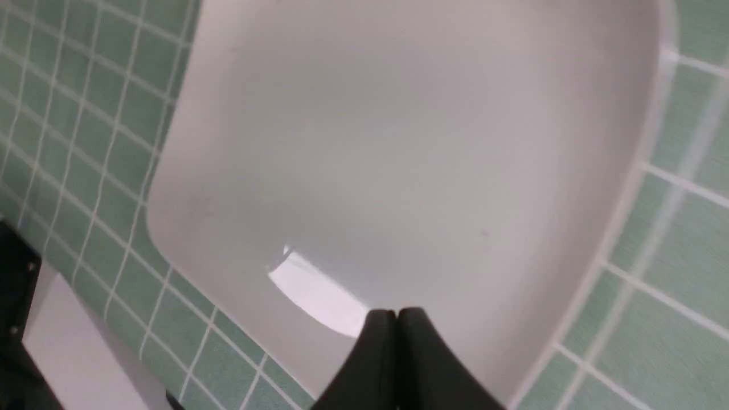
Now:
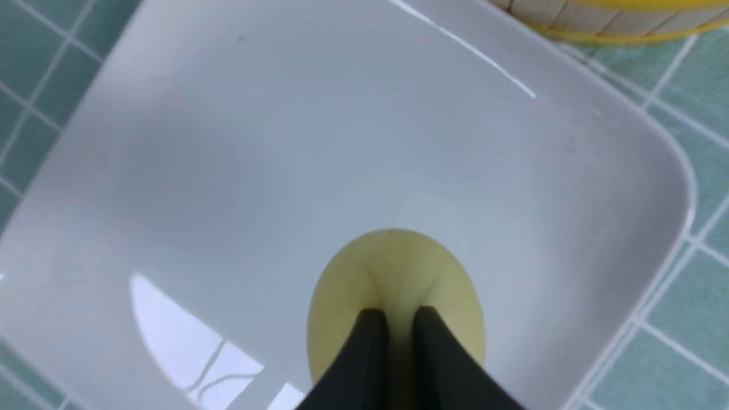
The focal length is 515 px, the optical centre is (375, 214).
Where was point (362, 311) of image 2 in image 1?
on the gripper
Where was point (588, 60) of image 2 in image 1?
out of view
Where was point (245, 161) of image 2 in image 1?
[334, 105]
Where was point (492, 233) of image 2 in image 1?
[540, 133]
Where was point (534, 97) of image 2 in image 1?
out of view
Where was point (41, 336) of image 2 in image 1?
[206, 259]
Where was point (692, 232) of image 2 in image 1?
out of view
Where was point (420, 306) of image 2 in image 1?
on the gripper
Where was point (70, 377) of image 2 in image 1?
[224, 290]
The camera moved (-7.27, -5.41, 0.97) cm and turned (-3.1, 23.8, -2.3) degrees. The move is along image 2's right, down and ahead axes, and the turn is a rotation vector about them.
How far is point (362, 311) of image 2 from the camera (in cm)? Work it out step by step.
In image 1: it moves with the camera, so can't triangulate
Depth ~ 11.4 cm
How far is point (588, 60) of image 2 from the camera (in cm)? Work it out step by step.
In image 1: out of view, so can't triangulate
Depth ~ 21.7 cm
